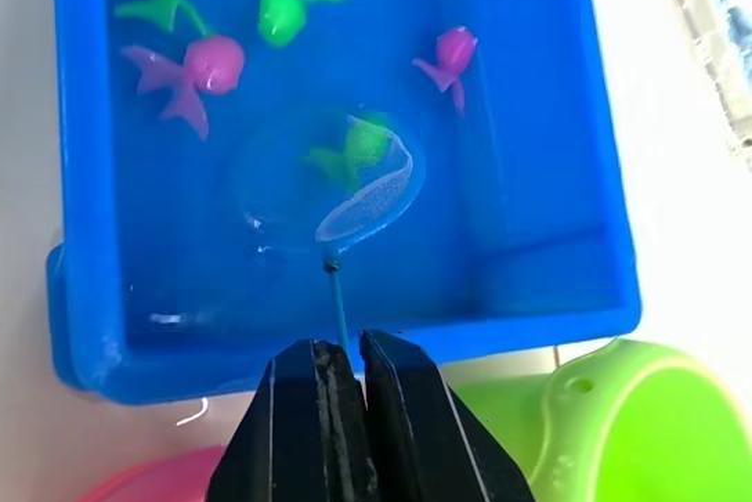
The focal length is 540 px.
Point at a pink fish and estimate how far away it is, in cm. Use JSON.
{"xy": [216, 58], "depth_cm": 18.2}
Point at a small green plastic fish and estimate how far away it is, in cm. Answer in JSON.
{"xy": [284, 3], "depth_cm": 19.5}
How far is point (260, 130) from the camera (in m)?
0.199
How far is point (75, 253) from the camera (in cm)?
11.4
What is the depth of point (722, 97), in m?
0.461
